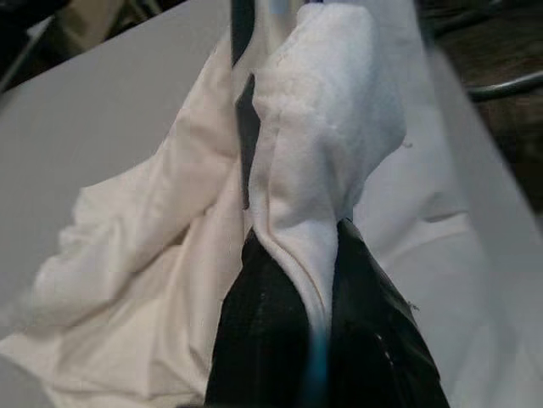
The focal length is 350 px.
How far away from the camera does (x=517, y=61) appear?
636 mm

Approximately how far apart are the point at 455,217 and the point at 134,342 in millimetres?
227

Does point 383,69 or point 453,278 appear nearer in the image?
point 383,69

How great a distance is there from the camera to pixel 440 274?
18.2cm

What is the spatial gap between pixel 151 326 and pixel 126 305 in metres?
0.033

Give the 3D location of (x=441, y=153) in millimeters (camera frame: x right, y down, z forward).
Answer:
(110, -34, 220)

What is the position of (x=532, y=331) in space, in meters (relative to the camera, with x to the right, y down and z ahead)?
(0.120, 0.059, 0.156)

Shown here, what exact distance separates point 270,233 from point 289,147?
1.6cm

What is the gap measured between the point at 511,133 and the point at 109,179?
63.7 centimetres

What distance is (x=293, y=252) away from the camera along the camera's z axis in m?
0.061

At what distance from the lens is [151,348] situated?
0.227 m

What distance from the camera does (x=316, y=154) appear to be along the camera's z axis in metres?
0.062

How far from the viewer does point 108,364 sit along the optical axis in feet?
0.779

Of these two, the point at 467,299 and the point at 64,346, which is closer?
the point at 467,299

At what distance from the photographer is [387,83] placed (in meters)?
0.079

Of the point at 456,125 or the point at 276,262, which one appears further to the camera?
the point at 456,125

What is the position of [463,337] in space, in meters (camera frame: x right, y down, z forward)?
(0.093, 0.065, 0.164)

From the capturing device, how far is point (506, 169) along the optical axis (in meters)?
0.199

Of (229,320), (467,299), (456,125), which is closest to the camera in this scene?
(229,320)

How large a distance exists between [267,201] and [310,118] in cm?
1.7

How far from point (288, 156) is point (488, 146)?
20.0 centimetres

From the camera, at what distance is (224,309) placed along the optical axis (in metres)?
0.061

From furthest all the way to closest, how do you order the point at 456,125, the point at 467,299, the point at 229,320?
1. the point at 456,125
2. the point at 467,299
3. the point at 229,320
